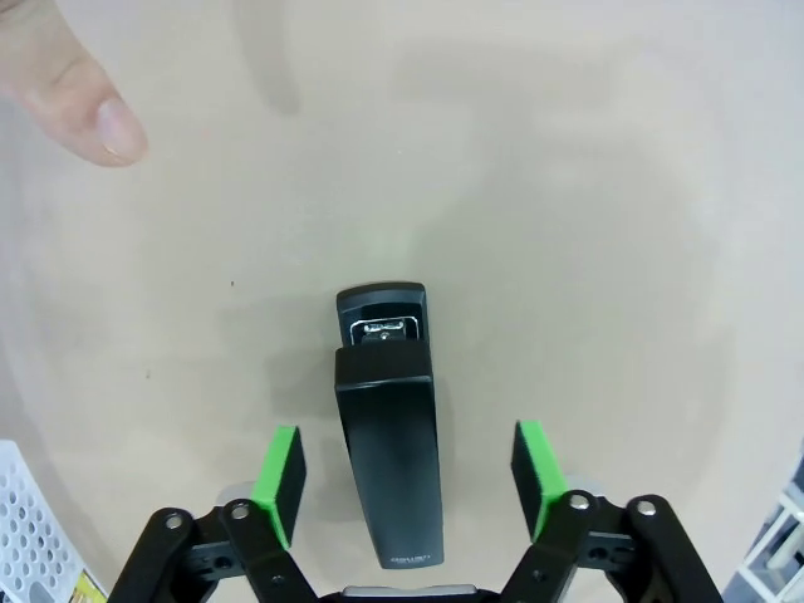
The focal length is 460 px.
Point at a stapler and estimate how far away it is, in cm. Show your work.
Position in the image: (387, 440)
Opposite edges: (343, 429), (436, 422)
Span in the image = √((436 - 343)² + (429 - 422)²) = 93 px
True span ≈ 2.6 cm
Distance from the camera = focal length × true span / span in the image = 460 × 2.6 / 93 = 12.9 cm
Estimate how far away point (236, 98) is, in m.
0.140
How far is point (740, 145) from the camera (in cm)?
14.9
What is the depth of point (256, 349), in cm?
17.2
